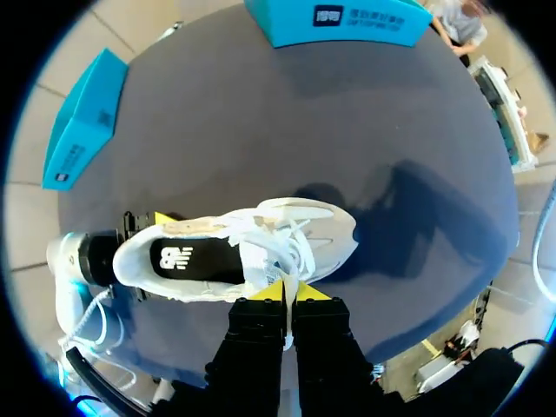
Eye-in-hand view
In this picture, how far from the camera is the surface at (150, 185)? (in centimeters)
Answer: 24.3 cm.
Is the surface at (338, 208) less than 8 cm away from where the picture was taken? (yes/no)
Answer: No.
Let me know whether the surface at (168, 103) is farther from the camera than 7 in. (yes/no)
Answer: Yes.
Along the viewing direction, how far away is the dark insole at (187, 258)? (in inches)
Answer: 8.0 in.
